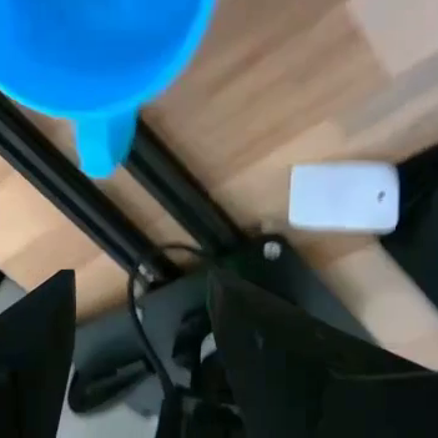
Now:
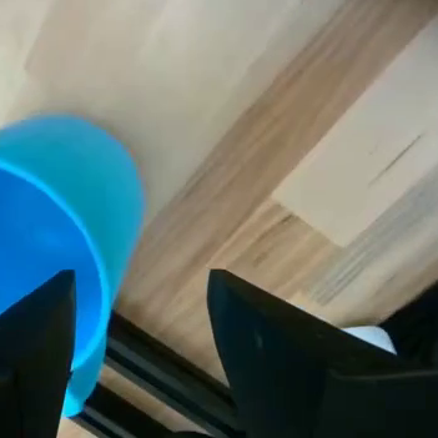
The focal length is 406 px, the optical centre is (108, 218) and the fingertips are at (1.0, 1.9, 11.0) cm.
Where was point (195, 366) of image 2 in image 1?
[201, 184]
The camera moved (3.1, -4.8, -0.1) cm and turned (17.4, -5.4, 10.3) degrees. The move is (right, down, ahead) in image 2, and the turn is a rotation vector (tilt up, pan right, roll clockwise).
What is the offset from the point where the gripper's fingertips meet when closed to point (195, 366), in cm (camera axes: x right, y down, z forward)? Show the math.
Match in image 1: (201, 184)
Lens distortion: small
Without the rotation = (201, 184) rotated by (-17.4, 5.4, -10.3) degrees = (247, 288)
Disparity in y = 288 - 366 = -78 px
Pixels from centre = 288 - 218 = 70 px
Depth = (focal length × move down - pixels from centre × move ahead) / disparity = (406 × (-4.8) - 70 × (-0.1)) / (-78) = (-1948.8 - (-7)) / (-78) = -1941.8 / (-78) = 24.9 cm
Right of the camera = (x - centre x) × depth / focal length = (195 - 108) × 24.9 / 406 = 5.3 cm
Down from the camera = (y - centre y) × depth / focal length = (366 - 218) × 24.9 / 406 = 9.1 cm
From the fingertips = (right, down, depth) - fingertips = (5.3, 9.1, 24.9) - (1.0, 1.9, 11.0) = (4.3, 7.2, 13.9) cm
Is that point where the fingertips would close? no
